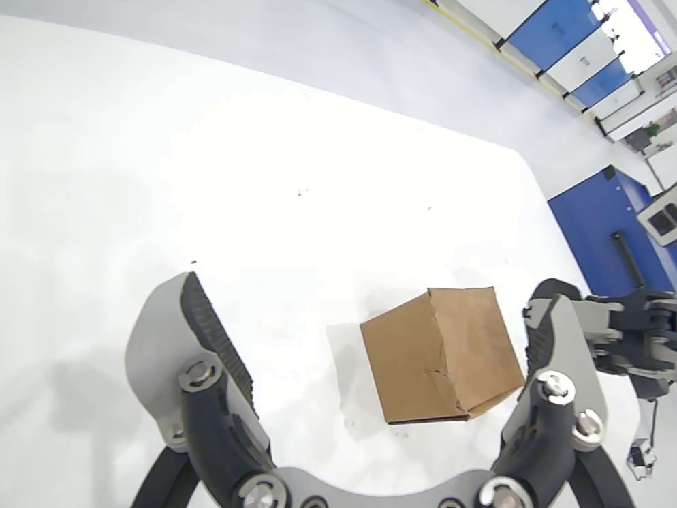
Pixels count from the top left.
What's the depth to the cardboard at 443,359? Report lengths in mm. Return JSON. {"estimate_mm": 211}
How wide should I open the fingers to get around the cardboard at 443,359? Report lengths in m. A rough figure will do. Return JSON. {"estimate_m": 0.11}
